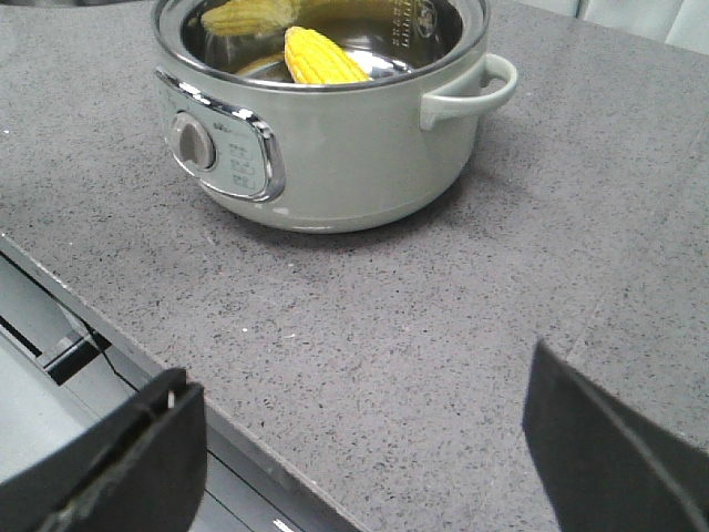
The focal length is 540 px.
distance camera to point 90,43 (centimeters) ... 63.4
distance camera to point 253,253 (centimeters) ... 40.9
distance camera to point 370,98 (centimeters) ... 32.1
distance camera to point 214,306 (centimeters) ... 37.5
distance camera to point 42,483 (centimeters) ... 7.3
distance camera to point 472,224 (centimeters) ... 43.0
